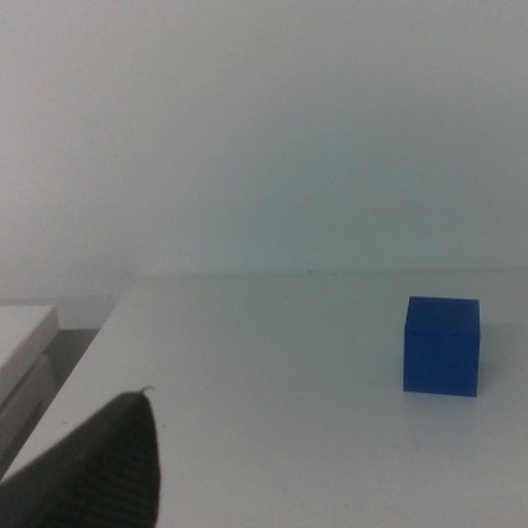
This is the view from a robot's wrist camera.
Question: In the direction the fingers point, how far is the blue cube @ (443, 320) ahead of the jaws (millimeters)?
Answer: 309 millimetres forward.

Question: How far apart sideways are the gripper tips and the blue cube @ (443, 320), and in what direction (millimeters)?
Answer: 69 millimetres right or so.

